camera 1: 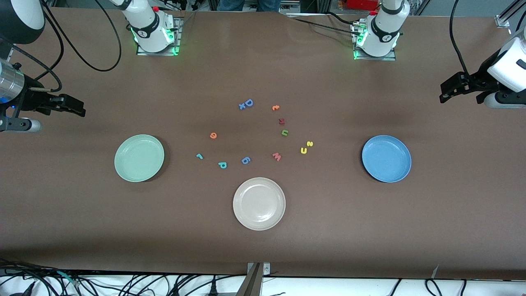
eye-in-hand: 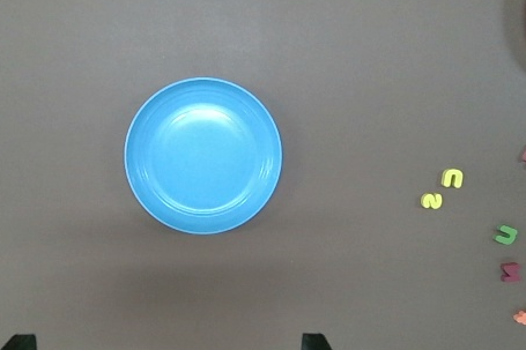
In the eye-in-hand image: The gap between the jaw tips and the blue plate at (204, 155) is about 0.426 metres.
